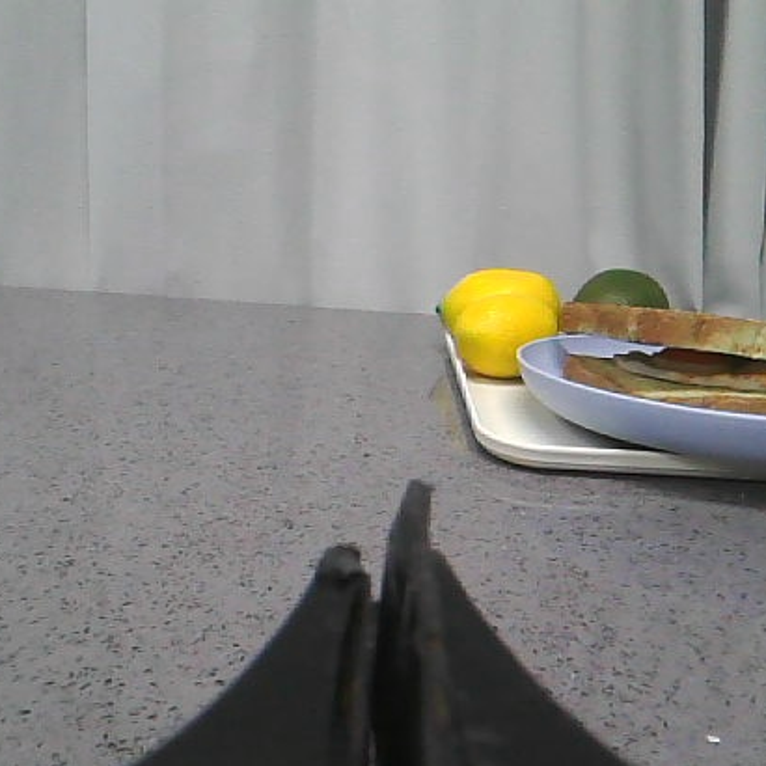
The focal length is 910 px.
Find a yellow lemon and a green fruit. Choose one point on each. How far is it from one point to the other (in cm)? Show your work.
Yellow lemon: at (500, 323), depth: about 57.8 cm
Green fruit: at (623, 287), depth: about 63.6 cm
Difference in the image plane: about 9.7 cm
Depth difference = 63.6 - 57.8 = 5.8 cm
Distance = sqrt(difference in the image plane^2 + depth difference^2) = sqrt(9.7^2 + 5.8^2) = 11.3 cm
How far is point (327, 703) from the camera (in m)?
0.07
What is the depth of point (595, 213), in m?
0.78
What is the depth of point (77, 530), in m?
0.36
